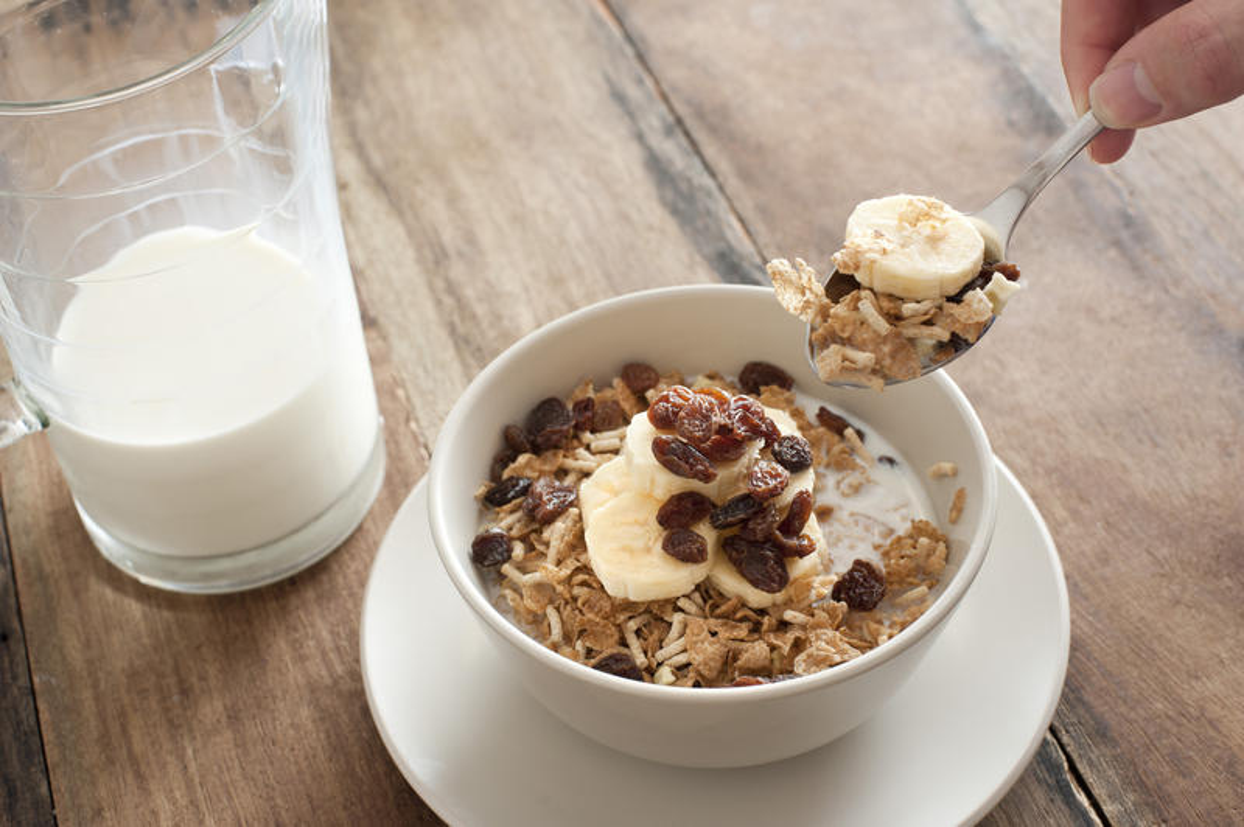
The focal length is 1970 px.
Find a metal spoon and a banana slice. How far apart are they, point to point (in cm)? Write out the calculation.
Metal spoon: at (991, 223), depth ≈ 47.3 cm
Banana slice: at (910, 247), depth ≈ 45.5 cm
Difference across the image ≈ 2.3 cm
Depth difference = 47.3 - 45.5 = 1.8 cm
Straight-line distance = √(difference across the image² + depth difference²) = √(2.3² + 1.8²) = 2.9 cm
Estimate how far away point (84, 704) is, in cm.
49.4
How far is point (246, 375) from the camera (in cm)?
48.9
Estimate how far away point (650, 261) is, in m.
0.594
